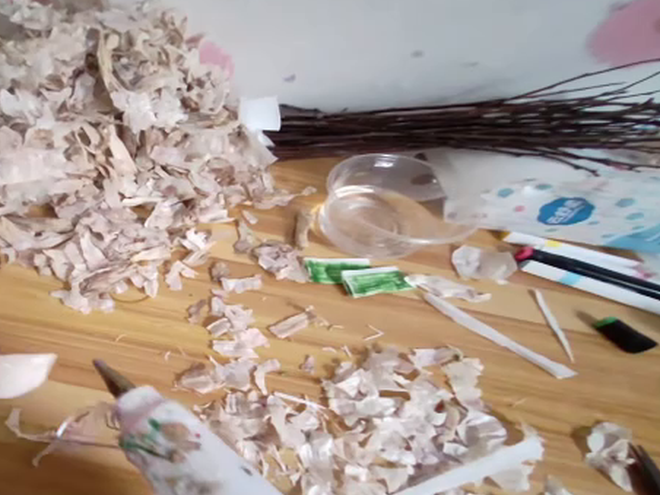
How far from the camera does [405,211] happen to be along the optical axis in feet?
1.489

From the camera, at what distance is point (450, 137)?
44.7 centimetres

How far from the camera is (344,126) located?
473 mm

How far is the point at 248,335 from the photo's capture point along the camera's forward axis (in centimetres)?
31.3

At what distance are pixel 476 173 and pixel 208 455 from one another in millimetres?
374

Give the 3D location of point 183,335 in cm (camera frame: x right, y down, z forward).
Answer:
(-9.2, 7.7, 29.6)

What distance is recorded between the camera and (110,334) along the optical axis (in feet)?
0.895

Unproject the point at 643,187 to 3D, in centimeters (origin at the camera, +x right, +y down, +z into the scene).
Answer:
(20.6, -4.8, 46.8)

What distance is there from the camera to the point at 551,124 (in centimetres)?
46.7

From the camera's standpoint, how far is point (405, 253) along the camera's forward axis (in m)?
0.432

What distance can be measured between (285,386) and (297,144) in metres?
0.301

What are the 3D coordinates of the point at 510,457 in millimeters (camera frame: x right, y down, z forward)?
(105, 172, 323)

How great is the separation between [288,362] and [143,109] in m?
0.269

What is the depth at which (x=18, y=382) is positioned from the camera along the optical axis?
0.340 ft

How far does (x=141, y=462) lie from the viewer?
0.128 metres
